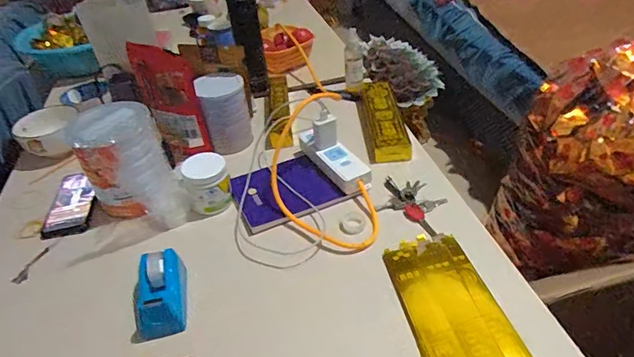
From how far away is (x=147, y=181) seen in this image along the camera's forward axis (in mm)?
719

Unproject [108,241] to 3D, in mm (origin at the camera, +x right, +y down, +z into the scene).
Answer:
(-340, 103, 717)

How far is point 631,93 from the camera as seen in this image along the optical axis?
0.783 metres

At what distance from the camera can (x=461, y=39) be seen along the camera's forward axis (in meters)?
1.610

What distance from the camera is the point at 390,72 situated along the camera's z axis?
1622 mm

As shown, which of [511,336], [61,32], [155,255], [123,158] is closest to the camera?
[511,336]

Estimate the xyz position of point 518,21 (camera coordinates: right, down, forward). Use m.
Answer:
(0.761, -0.594, 1.662)

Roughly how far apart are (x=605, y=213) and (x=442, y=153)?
0.873 meters

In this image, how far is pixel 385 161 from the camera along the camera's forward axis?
829 millimetres

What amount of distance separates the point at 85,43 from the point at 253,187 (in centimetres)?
78.9

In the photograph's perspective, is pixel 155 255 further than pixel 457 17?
No

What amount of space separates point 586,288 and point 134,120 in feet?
2.675

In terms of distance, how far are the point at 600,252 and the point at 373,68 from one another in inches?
37.60

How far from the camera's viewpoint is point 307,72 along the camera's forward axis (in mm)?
1194

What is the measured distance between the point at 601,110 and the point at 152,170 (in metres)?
0.788

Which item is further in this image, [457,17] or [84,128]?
[457,17]

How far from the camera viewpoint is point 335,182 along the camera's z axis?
0.768 meters

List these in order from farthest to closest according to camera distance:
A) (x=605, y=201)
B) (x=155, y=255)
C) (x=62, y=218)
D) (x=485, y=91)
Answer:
(x=485, y=91) → (x=605, y=201) → (x=62, y=218) → (x=155, y=255)

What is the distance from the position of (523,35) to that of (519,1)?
0.124 m

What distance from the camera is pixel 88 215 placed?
0.762m

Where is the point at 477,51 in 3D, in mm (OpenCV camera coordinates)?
(567, -449, 1551)

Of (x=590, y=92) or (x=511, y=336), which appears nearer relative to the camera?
(x=511, y=336)

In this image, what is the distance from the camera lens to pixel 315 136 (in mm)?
815
